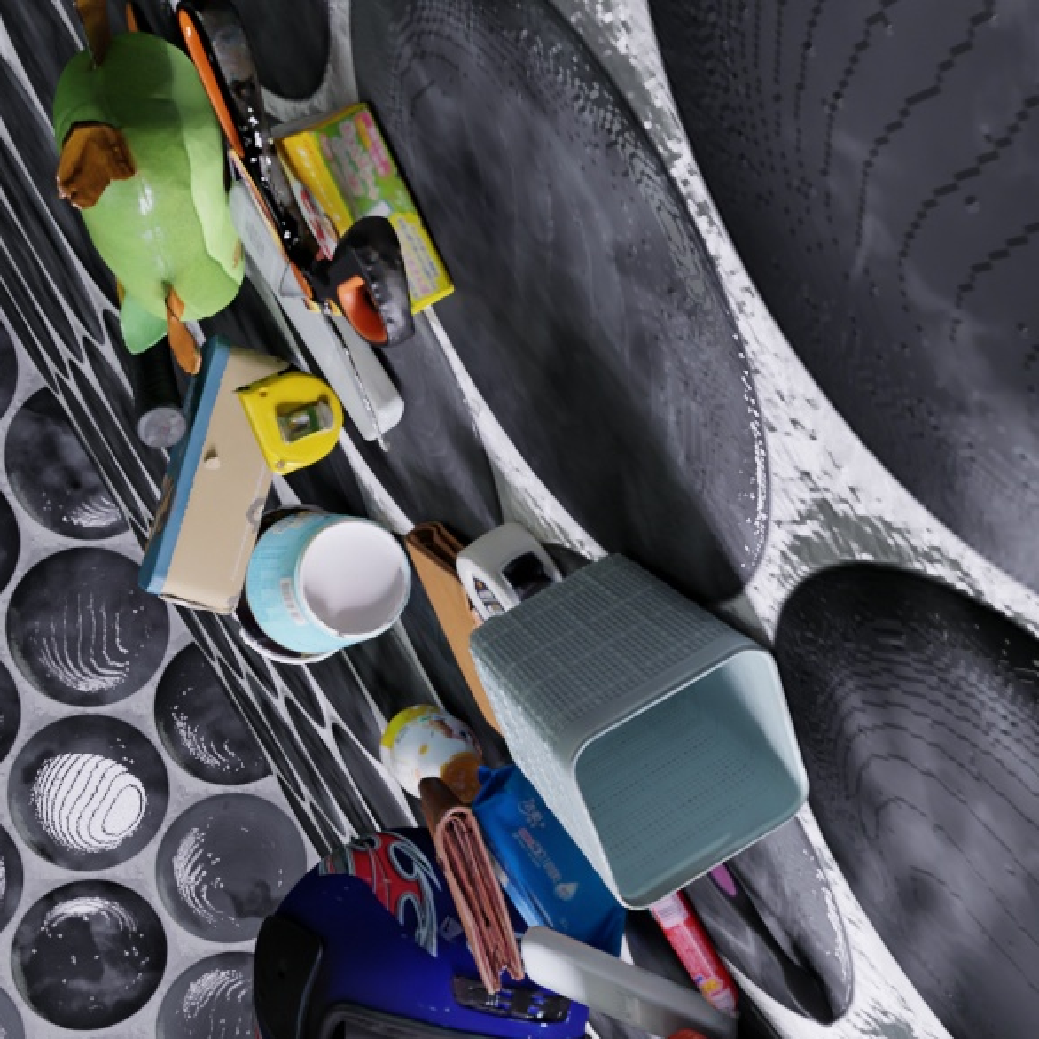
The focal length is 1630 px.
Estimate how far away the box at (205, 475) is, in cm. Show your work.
Edges: (255, 351), (181, 607)
Actual size ≈ 17.2 cm
Apparent size = √((255 - 181)² + (607 - 351)²) = 266 px
Depth = focal length · actual size / apparent size = 1630 · 17.2 / 266 = 105.4 cm
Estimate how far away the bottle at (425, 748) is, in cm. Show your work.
Edges: (379, 753), (482, 753)
Actual size ≈ 7.2 cm
Apparent size = 482 - 379 = 103 px
Depth = focal length · actual size / apparent size = 1630 · 7.2 / 103 = 113.9 cm
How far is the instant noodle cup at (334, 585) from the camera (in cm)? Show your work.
Edges: (243, 585), (411, 585)
Actual size ≈ 11.1 cm
Apparent size = 411 - 243 = 168 px
Depth = focal length · actual size / apparent size = 1630 · 11.1 / 168 = 107.7 cm
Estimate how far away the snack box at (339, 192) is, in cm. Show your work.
Edges: (323, 115), (416, 310)
Actual size ≈ 9.8 cm
Apparent size = √((416 - 323)² + (310 - 115)²) = 216 px
Depth = focal length · actual size / apparent size = 1630 · 9.8 / 216 = 74.0 cm
